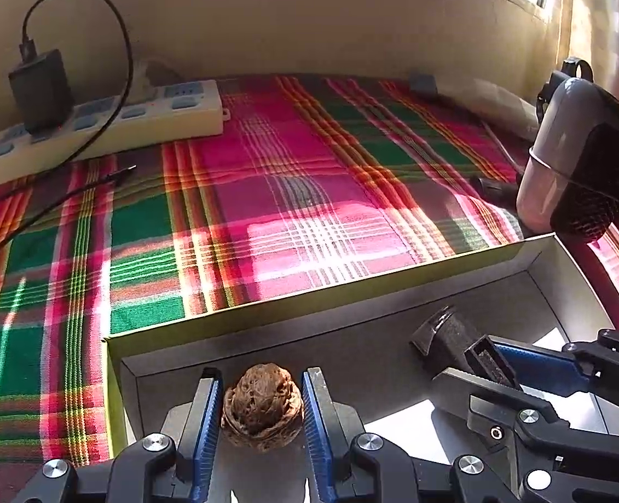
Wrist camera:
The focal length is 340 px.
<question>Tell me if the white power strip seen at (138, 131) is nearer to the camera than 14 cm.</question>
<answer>no</answer>
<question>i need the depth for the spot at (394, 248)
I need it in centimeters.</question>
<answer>approximately 19.2 cm</answer>
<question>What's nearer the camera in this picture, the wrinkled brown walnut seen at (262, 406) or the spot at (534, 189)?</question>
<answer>the wrinkled brown walnut seen at (262, 406)</answer>
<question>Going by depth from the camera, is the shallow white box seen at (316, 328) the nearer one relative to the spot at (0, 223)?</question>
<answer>yes</answer>
